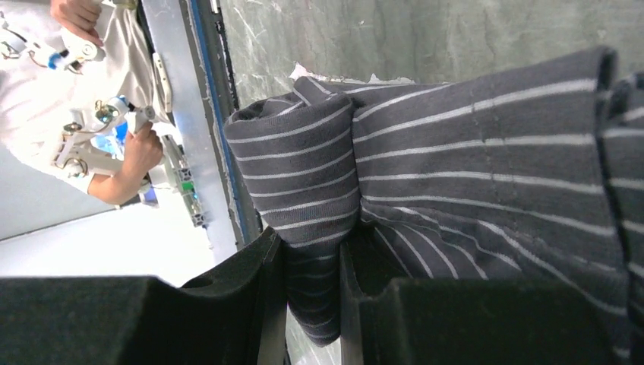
Q: What's the camera depth reading for the thin grey pinstriped cloth underwear located at (471,174) (millimeters)?
A: 68 mm
Q: How far does the spot at pixel (396,46) lie from the point of view of this shot (millimeters)?
A: 97 mm
Q: Depth estimate for the spot at pixel (205,96), please. Give it in millimeters.
A: 338 mm
Q: Straight-line distance, the thin grey pinstriped cloth underwear located at (471,174) to the spot at pixel (205,96) (millimeters)?
A: 323 mm
Q: Along the viewing direction, how far away is the spot at pixel (380,190) (millimeters)?
A: 95 mm
